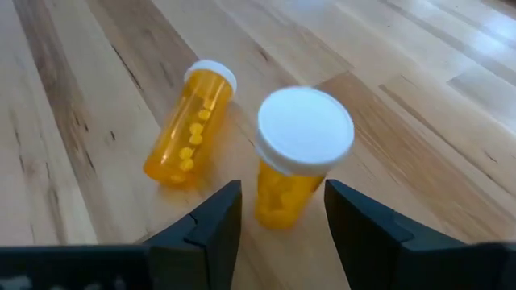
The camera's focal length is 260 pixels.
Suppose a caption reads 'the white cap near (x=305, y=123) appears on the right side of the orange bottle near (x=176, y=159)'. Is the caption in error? no
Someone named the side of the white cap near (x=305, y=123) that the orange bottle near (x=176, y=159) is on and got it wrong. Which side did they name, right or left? right
